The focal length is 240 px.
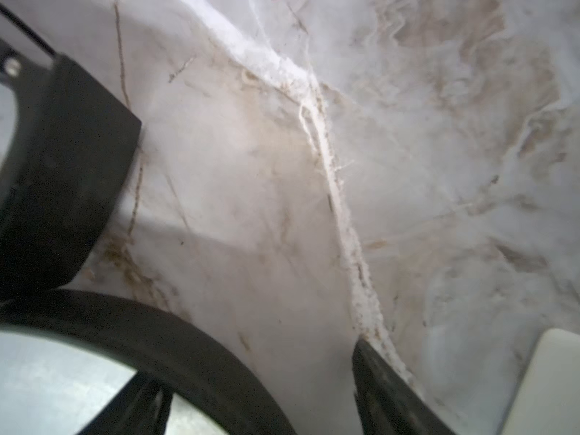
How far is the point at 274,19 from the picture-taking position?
0.334 feet

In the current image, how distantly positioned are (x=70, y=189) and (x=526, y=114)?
176mm

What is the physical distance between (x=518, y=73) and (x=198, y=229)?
0.148 meters

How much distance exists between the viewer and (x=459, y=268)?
0.354 ft

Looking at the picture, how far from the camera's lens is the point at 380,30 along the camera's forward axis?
0.107 m

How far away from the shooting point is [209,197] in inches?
3.79

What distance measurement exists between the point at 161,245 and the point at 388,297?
94mm

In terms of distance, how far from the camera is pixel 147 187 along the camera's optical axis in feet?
0.307

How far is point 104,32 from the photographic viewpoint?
0.093 meters

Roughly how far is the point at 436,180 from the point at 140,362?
125 millimetres

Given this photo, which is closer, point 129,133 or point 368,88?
point 129,133

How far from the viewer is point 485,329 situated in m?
0.108

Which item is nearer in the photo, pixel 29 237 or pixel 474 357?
pixel 29 237

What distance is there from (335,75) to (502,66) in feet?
0.235

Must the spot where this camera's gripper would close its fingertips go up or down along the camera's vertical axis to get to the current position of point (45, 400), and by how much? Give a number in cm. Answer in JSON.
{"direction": "down", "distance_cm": 1.7}

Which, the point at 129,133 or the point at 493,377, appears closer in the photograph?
the point at 129,133

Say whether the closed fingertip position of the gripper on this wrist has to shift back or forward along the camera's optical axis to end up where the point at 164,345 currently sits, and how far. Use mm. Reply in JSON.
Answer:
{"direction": "back", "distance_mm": 17}

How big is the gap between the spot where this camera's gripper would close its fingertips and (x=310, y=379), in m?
0.020

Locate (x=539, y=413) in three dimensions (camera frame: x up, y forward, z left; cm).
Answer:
(-6.7, 9.9, -9.0)

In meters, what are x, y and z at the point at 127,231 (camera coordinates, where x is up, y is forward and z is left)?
(-0.005, 0.092, 0.066)

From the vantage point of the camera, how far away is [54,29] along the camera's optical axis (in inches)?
3.56

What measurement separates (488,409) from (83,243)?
0.169 m

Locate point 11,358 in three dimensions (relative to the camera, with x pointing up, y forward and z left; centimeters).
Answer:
(-5.2, 8.5, 11.0)

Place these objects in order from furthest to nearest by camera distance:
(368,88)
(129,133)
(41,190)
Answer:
1. (368,88)
2. (129,133)
3. (41,190)

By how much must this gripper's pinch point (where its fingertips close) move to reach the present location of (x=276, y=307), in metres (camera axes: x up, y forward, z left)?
(0.017, 0.004, -0.003)

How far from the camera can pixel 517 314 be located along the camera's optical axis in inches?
4.34

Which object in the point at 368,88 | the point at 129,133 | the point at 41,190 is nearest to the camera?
the point at 41,190
